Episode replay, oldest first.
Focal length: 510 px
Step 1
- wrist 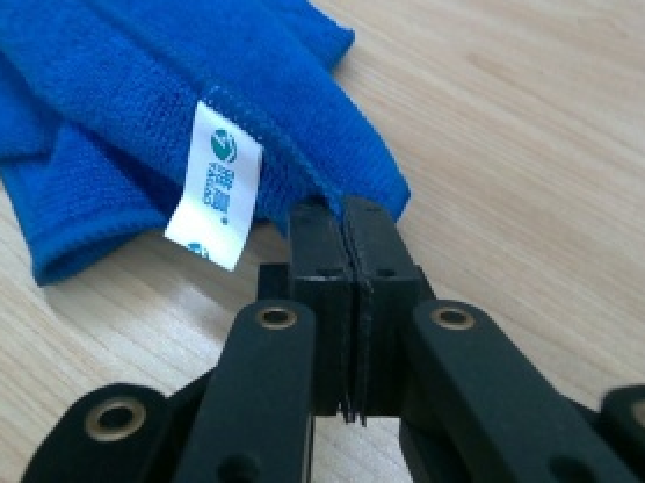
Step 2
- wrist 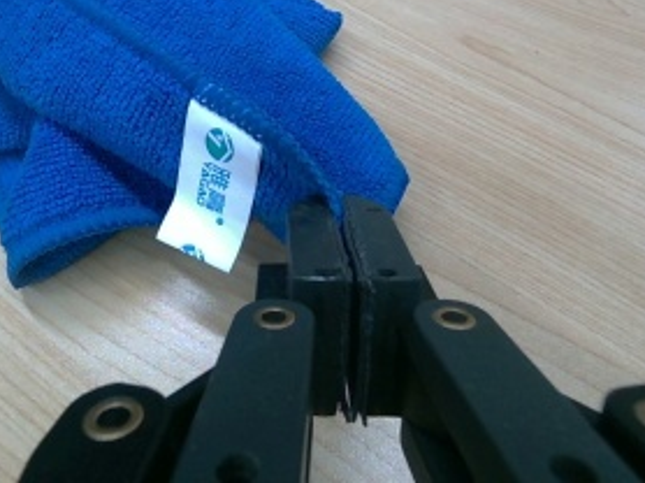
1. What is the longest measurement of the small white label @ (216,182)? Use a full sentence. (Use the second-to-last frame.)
The estimated length of the small white label @ (216,182) is 30 mm.
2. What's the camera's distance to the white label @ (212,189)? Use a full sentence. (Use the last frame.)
The z-distance from the camera to the white label @ (212,189) is 111 mm.
